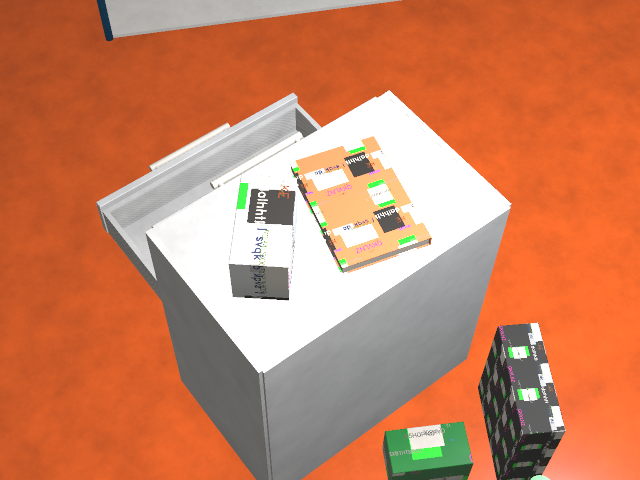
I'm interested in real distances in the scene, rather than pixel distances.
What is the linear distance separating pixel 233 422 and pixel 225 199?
342 millimetres

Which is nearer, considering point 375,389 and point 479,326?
point 375,389

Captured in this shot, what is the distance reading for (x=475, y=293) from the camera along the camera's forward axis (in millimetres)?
1408

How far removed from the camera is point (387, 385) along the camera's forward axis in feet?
4.736

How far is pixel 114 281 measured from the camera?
1.687 metres

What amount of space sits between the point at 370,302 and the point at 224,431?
1.432 ft

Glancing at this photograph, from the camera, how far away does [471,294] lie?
1400 millimetres

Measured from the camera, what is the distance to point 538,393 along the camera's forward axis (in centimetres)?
135.3

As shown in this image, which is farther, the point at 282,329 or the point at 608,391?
the point at 608,391

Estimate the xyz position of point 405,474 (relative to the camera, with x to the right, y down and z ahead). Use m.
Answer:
(0.125, 0.343, 1.439)

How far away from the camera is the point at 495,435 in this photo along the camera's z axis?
148.1 centimetres

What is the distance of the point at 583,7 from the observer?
207.7cm

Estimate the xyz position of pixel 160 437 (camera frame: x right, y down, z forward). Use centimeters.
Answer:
(-24.8, 30.7, 152.8)

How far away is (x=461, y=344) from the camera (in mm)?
1536

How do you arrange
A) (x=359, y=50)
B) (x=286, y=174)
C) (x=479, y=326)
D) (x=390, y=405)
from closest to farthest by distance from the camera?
1. (x=286, y=174)
2. (x=390, y=405)
3. (x=479, y=326)
4. (x=359, y=50)

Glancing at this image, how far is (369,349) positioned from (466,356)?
356mm

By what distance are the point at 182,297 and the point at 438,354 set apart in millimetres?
443
